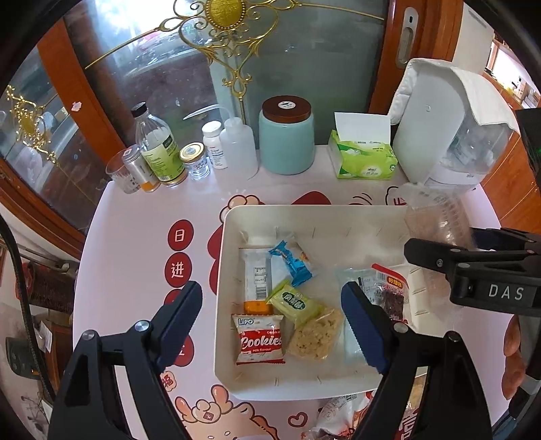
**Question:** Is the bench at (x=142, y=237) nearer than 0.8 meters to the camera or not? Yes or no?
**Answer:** Yes

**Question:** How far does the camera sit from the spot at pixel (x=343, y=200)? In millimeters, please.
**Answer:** 374

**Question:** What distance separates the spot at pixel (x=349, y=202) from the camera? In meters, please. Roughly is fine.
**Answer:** 0.37

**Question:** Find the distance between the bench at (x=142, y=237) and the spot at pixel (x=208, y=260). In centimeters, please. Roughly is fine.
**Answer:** 16

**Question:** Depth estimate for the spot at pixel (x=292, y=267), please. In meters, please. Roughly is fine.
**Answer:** 0.29

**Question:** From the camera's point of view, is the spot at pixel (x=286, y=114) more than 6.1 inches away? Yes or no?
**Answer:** Yes

